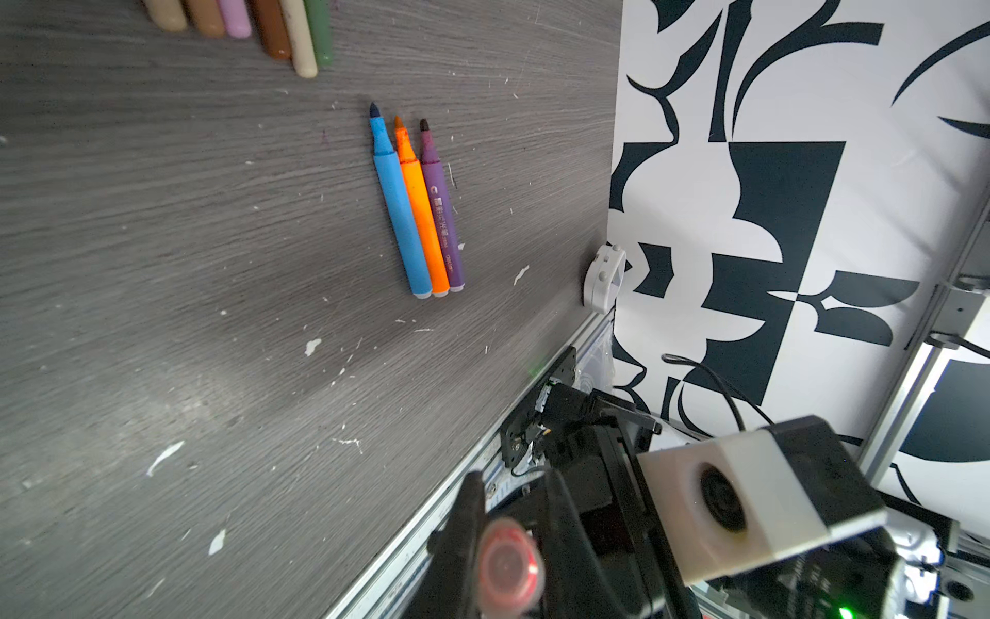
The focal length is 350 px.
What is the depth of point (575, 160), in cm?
45.5
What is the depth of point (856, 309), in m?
0.512
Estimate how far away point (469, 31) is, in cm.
26.4
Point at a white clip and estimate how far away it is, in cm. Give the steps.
Location: (605, 279)
Edges: (594, 311), (613, 246)
Size in the image = sqrt((613 - 594)^2 + (311 - 246)^2) = 68 px
Physical size ≈ 10.1 cm
Distance from the camera = focal length * physical size / size in the image = 350 * 10.1 / 68 = 52.0 cm
